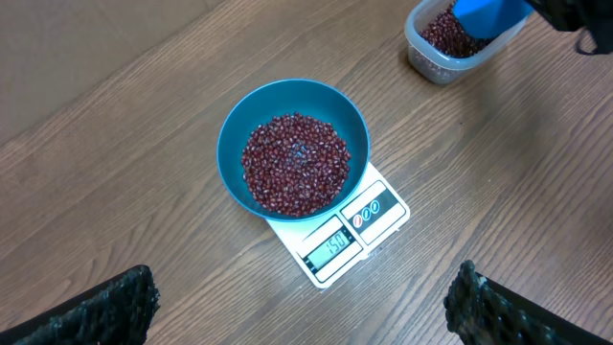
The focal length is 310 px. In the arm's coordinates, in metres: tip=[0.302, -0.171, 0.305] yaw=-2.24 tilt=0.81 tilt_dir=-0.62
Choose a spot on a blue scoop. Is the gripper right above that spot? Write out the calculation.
Blue scoop: pixel (488, 17)
Spot straight below the gripper: (320, 286)
Error right in the image: about 0.201 m
Error up in the image: about 0.291 m
Image right, in the arm's axes = (cos(yaw), sin(yaw)) = (cos(-2.24), sin(-2.24)) = (-0.620, -0.784)
Image up, in the arm's axes = (-sin(yaw), cos(yaw)) = (0.784, -0.620)
Move = error right * image right + error up * image up = 0.201 * (-0.620, -0.784) + 0.291 * (0.784, -0.620) = (0.104, -0.338) m
Target = tip + move = (0.302, -0.171) + (0.104, -0.338) = (0.406, -0.509) m
Distance to move = sqrt(0.104^2 + (-0.338)^2) = 0.354 m
Lined up (within 0.02 m)? 0.354 >= 0.02, so no
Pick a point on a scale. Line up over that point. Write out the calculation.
Scale: pixel (330, 241)
Spot straight below the gripper: (320, 286)
Error right in the image: about 0.015 m
Error up in the image: about 0.054 m
Image right, in the arm's axes = (cos(yaw), sin(yaw)) = (cos(-2.24), sin(-2.24)) = (-0.620, -0.784)
Image up, in the arm's axes = (-sin(yaw), cos(yaw)) = (0.784, -0.620)
Move = error right * image right + error up * image up = 0.015 * (-0.620, -0.784) + 0.054 * (0.784, -0.620) = (0.033, -0.045) m
Target = tip + move = (0.302, -0.171) + (0.033, -0.045) = (0.335, -0.216) m
Distance to move = sqrt(0.033^2 + (-0.045)^2) = 0.056 m
Lined up already (within 0.02 m)? 0.056 >= 0.02, so no
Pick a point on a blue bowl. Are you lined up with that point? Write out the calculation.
Blue bowl: pixel (285, 96)
Spot straight below the gripper: (320, 286)
Error right in the image: about -0.039 m
Error up in the image: about 0.222 m
Image right, in the arm's axes = (cos(yaw), sin(yaw)) = (cos(-2.24), sin(-2.24)) = (-0.620, -0.784)
Image up, in the arm's axes = (-sin(yaw), cos(yaw)) = (0.784, -0.620)
Move = error right * image right + error up * image up = -0.039 * (-0.620, -0.784) + 0.222 * (0.784, -0.620) = (0.198, -0.107) m
Target = tip + move = (0.302, -0.171) + (0.198, -0.107) = (0.500, -0.278) m
Distance to move = sqrt(0.198^2 + (-0.107)^2) = 0.225 m
Lined up (within 0.02 m)? 0.225 >= 0.02, so no
